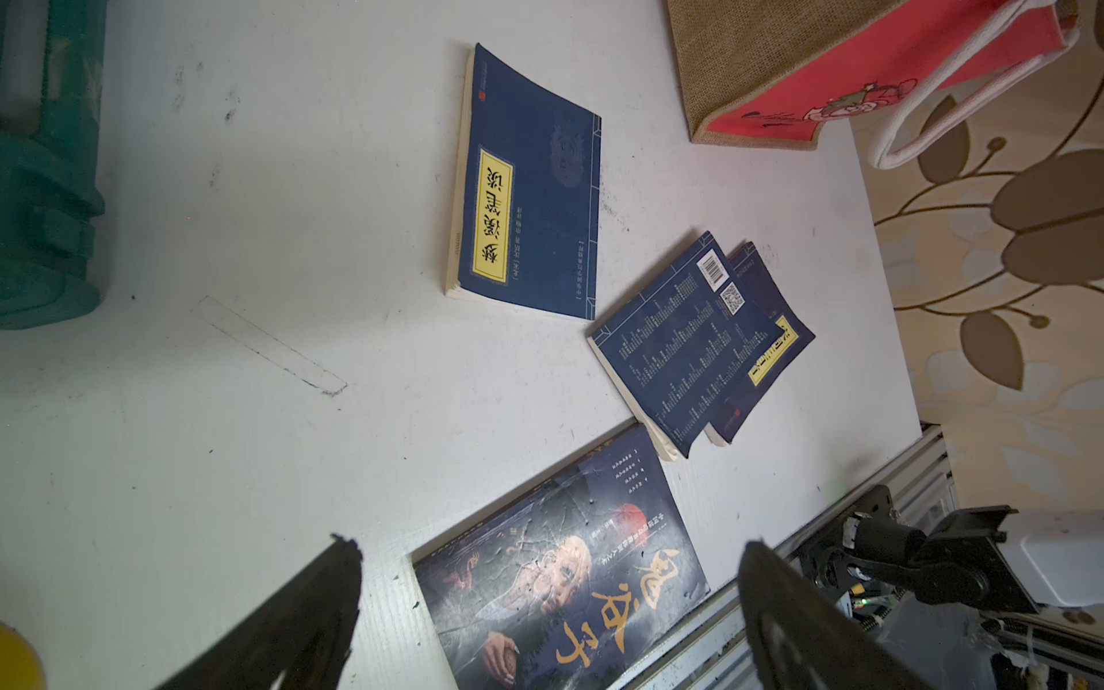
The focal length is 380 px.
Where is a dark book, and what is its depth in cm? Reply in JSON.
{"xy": [554, 593], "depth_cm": 28.5}
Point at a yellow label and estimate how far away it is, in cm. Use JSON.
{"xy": [496, 171], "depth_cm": 30.1}
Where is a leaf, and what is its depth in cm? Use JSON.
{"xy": [991, 343], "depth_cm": 55.4}
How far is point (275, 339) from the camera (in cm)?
23.8
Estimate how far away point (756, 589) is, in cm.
8.7
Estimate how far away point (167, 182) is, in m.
0.225
